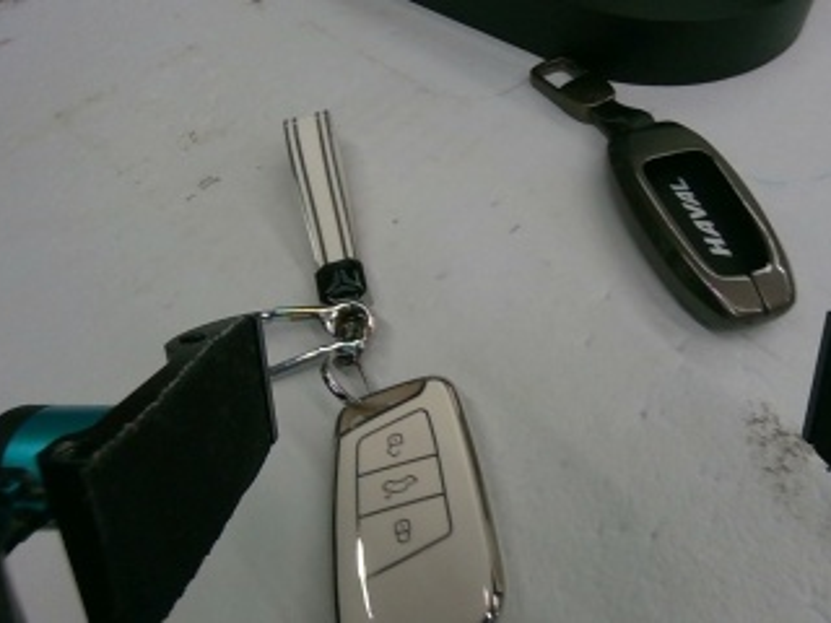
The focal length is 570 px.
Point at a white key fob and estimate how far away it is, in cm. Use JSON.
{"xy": [419, 551], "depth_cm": 12.9}
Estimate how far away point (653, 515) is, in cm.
14.7
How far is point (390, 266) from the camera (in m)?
0.199
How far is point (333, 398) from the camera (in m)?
0.170
